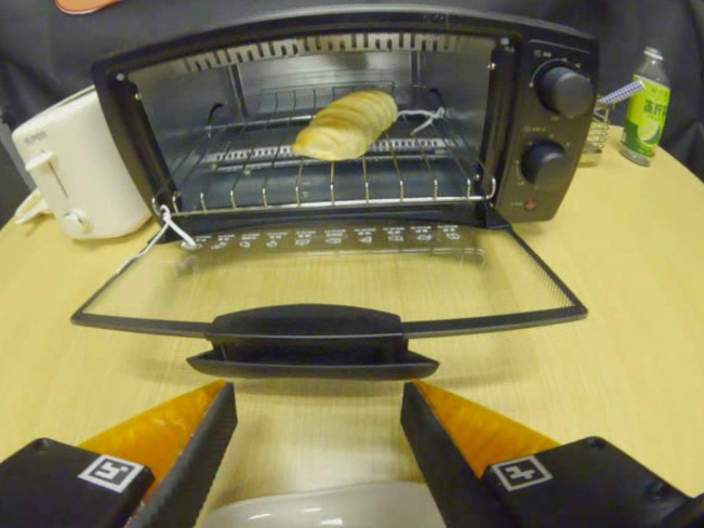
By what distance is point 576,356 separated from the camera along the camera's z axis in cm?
18.0

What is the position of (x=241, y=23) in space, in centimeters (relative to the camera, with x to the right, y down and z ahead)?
(-6.1, -16.0, 14.6)

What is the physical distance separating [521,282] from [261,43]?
0.25m

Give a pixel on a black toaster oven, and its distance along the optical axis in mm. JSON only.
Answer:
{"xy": [552, 128], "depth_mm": 192}

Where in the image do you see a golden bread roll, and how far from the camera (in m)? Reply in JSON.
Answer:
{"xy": [346, 124], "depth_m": 0.211}

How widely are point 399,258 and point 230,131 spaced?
248mm

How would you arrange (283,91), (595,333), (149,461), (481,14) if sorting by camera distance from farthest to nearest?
1. (283,91)
2. (595,333)
3. (481,14)
4. (149,461)

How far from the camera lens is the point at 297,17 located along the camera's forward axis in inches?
5.78

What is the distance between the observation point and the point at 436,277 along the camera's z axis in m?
0.24

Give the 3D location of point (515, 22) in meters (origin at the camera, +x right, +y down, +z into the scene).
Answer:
(0.104, -0.164, 0.140)

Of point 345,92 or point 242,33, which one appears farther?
point 345,92

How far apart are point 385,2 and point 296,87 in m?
0.29

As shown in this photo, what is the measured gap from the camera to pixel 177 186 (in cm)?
24.5

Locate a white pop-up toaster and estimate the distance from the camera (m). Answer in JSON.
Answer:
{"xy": [82, 165], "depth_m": 0.218}

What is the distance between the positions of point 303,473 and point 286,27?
27.8 cm

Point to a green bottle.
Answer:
(646,111)

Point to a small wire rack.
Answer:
(600, 122)

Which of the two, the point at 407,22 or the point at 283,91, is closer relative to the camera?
the point at 407,22

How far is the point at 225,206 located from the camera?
0.24 m

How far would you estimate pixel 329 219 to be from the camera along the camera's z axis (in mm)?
231

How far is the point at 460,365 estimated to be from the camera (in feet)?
0.61

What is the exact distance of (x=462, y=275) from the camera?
0.24 m
